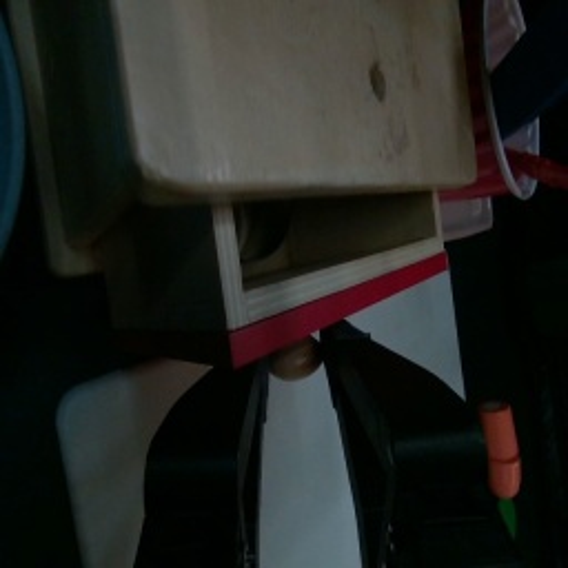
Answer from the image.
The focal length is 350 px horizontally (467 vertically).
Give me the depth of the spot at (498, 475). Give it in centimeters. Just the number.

50.4

